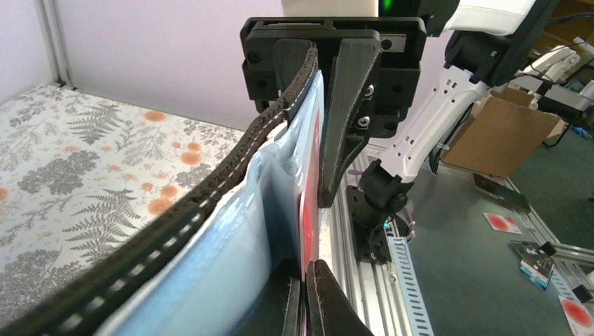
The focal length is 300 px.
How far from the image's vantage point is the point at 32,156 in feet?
1.773

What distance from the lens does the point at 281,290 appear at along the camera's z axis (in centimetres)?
7.0

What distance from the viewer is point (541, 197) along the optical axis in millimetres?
2539

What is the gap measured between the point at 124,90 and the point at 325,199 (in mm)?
842

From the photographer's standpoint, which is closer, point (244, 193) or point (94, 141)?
point (244, 193)

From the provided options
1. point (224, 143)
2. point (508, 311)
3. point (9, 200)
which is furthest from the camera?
point (224, 143)

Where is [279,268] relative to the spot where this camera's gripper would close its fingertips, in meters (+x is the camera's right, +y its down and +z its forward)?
(-0.007, -0.007, -0.013)

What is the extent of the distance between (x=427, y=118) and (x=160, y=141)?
1.774ft

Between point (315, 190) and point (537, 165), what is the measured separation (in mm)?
3778

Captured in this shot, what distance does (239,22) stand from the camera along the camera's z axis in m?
0.690

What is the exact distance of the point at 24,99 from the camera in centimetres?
64.8

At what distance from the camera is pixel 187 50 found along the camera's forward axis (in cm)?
73.0

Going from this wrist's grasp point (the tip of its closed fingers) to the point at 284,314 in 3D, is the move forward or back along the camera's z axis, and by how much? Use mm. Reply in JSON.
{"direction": "back", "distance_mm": 34}

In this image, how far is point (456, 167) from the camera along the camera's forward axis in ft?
3.023

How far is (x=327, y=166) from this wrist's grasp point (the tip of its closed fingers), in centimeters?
4.9

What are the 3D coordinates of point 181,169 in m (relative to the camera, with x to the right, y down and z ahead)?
(-0.237, 0.005, 0.615)

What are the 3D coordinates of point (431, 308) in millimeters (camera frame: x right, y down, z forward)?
(230, 244, 520)

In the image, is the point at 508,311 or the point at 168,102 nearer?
the point at 508,311

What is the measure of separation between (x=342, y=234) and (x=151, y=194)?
366mm

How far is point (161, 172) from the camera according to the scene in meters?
0.594

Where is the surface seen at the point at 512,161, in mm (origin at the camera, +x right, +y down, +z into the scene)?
(648, -18, 908)

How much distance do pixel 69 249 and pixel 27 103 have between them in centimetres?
41.2

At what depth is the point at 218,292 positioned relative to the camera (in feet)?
0.210

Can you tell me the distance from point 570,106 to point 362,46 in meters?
0.861

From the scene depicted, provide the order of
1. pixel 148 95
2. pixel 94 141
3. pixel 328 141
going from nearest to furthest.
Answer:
pixel 328 141, pixel 94 141, pixel 148 95

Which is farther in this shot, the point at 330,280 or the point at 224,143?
the point at 224,143

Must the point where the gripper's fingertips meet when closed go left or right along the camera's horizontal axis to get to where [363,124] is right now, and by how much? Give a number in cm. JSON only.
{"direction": "right", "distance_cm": 3.6}
